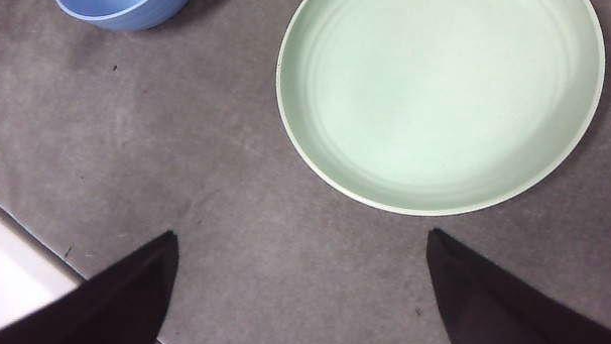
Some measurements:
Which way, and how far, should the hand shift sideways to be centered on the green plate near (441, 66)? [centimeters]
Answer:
Right 9.5 centimetres
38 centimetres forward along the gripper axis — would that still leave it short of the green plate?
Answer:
Nope
